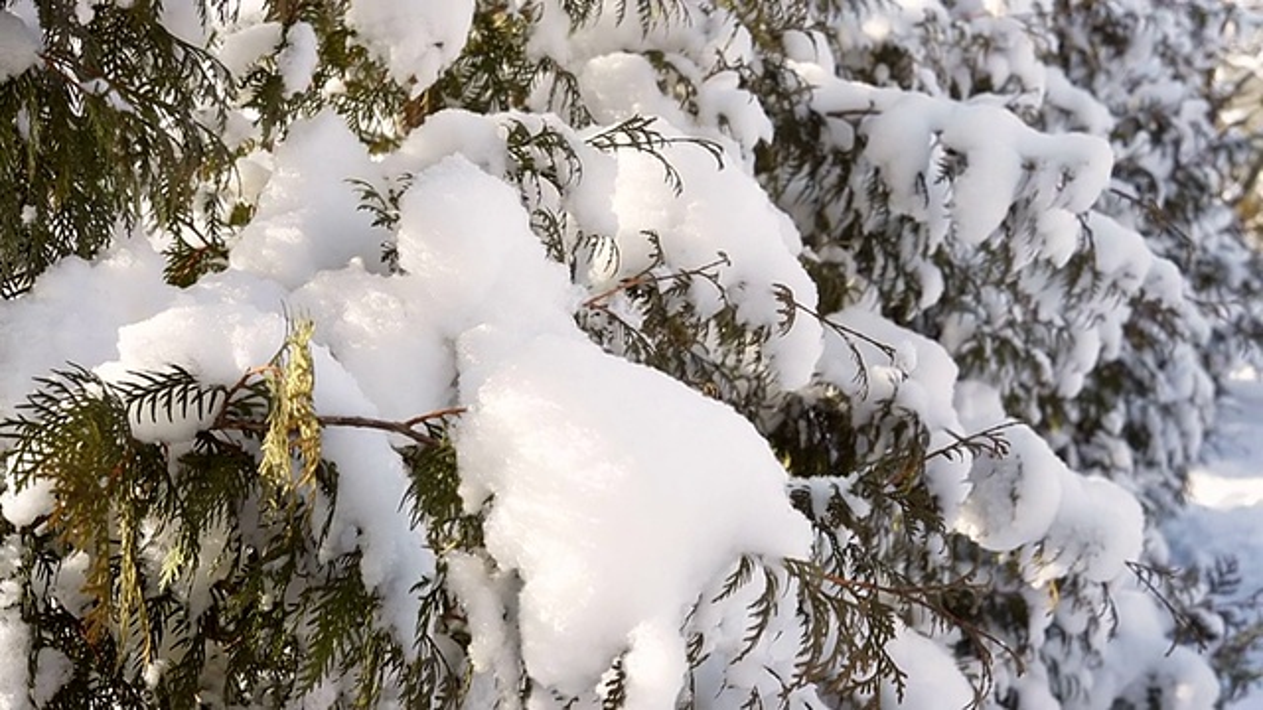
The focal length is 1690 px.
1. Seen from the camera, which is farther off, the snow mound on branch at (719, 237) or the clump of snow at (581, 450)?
The snow mound on branch
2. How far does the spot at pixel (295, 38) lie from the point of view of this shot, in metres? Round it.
~1.22 metres
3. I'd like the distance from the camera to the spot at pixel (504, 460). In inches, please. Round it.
~37 inches
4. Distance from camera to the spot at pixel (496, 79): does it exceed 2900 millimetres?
No
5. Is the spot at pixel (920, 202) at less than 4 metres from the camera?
Yes
